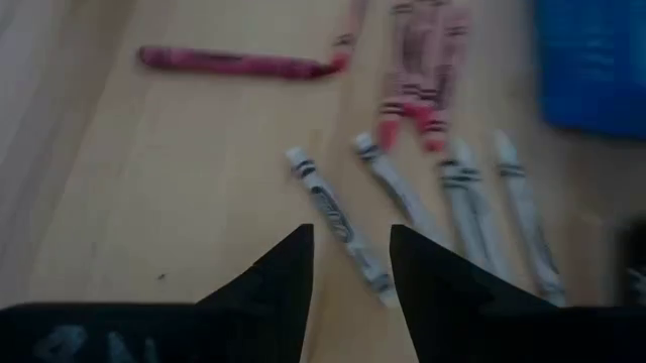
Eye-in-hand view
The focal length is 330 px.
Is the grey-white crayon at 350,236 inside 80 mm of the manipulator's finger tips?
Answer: yes
